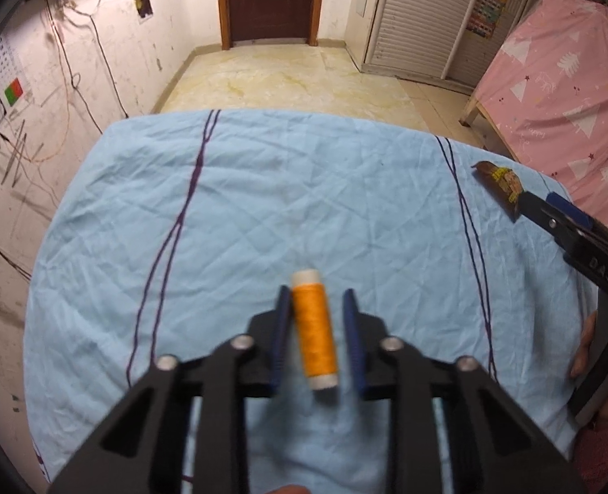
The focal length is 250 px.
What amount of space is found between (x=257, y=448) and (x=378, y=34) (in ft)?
6.909

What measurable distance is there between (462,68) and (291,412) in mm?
2574

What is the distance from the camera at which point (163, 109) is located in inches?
52.27

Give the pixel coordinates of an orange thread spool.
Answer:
(315, 333)

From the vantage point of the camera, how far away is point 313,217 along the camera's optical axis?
0.150 metres

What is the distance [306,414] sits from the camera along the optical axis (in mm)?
104

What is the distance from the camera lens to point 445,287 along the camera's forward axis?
13.6cm

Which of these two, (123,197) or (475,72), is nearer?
(123,197)

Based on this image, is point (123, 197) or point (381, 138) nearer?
point (123, 197)

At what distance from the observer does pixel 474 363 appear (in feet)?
0.202

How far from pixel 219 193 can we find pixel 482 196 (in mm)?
205

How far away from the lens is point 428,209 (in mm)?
159

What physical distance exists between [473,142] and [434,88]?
0.688m

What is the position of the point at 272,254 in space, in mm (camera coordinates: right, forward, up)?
(-18, 140, -4)

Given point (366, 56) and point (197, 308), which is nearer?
point (197, 308)

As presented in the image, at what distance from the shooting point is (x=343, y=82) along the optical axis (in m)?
1.512

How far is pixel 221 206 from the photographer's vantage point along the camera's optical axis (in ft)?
0.493

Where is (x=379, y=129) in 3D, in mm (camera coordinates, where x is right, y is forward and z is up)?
(62, 188, 99)
